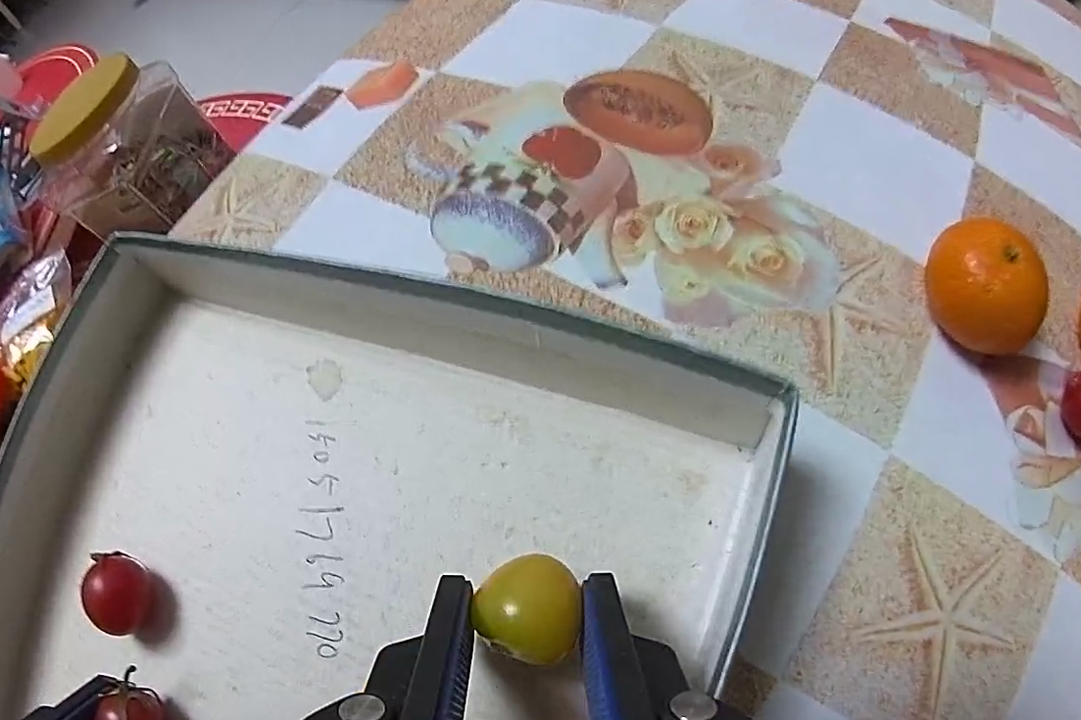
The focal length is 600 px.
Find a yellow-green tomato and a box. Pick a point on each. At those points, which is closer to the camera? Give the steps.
Yellow-green tomato: pixel (524, 607), depth: about 10.8 cm
Box: pixel (381, 401), depth: about 15.7 cm
Depths: 10.8 < 15.7
Closer: yellow-green tomato
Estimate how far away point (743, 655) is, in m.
0.13
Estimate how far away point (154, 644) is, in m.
0.14
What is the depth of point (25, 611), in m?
0.15
